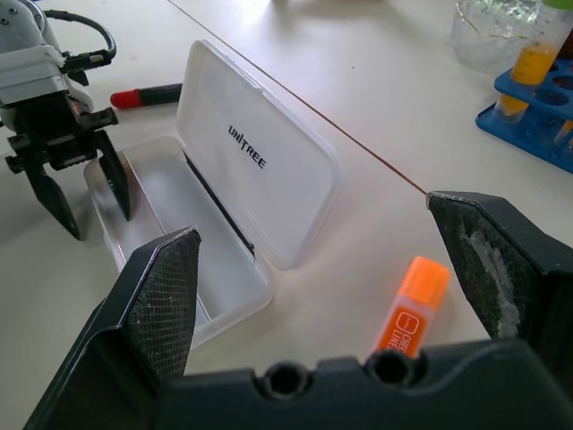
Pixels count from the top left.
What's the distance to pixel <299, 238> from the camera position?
21.2 centimeters
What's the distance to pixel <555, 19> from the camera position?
29.9 centimeters
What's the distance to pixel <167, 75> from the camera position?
42.6 centimeters
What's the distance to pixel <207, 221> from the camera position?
28.2 centimeters
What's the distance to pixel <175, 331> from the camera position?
7.7 centimeters
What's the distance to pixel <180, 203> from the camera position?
29.2 centimeters
